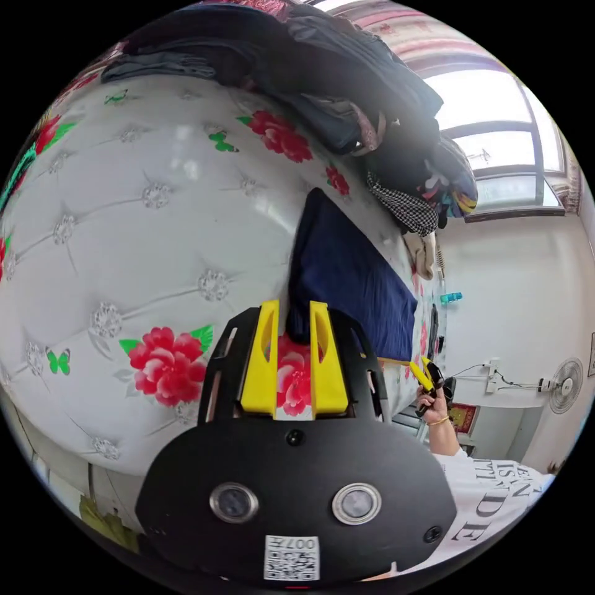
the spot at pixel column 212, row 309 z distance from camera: 17.8 cm.
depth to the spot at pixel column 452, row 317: 147.4 cm.
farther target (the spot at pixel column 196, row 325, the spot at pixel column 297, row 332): The spot at pixel column 297, row 332.
